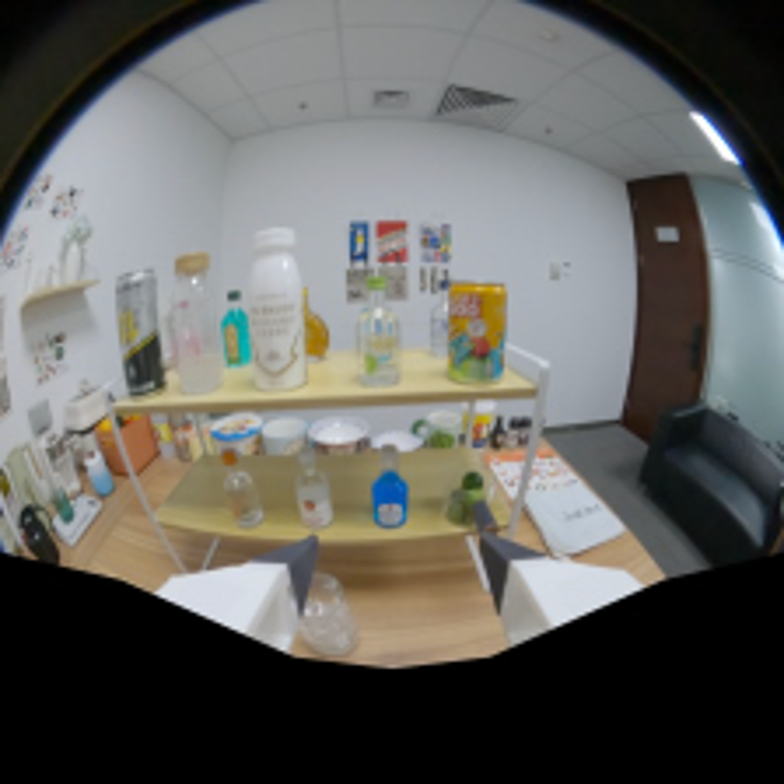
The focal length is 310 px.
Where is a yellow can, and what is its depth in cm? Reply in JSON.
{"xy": [477, 313], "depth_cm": 25.2}
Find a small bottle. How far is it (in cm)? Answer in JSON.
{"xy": [390, 491], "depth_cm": 31.4}
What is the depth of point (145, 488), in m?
0.57
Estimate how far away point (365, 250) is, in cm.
186.4
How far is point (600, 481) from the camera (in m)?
1.71
